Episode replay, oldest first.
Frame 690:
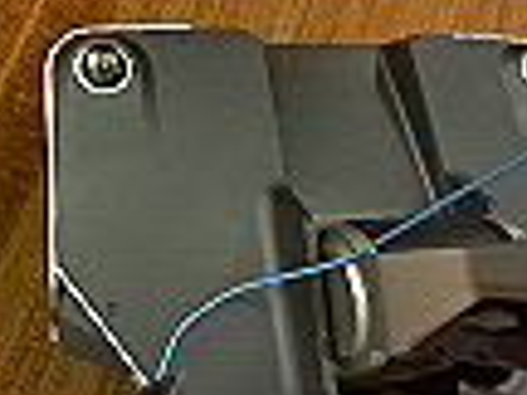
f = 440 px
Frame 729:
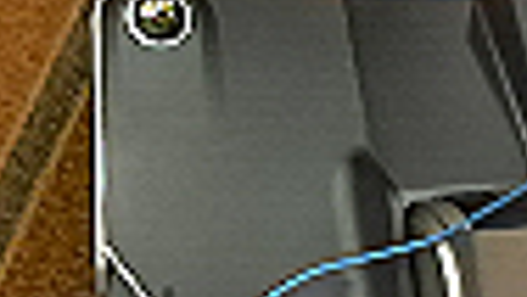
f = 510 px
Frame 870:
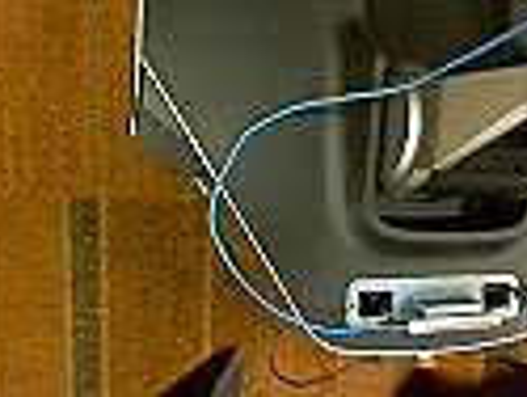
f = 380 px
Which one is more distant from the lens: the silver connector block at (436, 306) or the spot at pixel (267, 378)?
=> the spot at pixel (267, 378)
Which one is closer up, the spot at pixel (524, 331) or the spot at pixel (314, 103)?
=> the spot at pixel (314, 103)
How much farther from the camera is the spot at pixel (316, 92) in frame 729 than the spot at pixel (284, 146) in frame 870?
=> 7.8 cm
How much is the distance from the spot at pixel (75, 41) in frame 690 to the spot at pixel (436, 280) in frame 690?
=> 39.7 cm
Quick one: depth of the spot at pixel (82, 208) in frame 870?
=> 67.7 cm
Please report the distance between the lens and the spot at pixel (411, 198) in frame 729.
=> 46.8 cm
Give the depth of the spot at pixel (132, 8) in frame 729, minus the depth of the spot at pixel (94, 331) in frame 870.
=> -25.0 cm
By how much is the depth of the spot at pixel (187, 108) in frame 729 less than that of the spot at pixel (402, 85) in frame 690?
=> 11.8 cm
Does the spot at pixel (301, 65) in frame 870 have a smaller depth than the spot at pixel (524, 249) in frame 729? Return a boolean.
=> false
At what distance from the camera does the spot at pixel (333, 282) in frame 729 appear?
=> 38.6 cm
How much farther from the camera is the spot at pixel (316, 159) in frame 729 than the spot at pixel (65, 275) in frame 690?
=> 6.1 cm
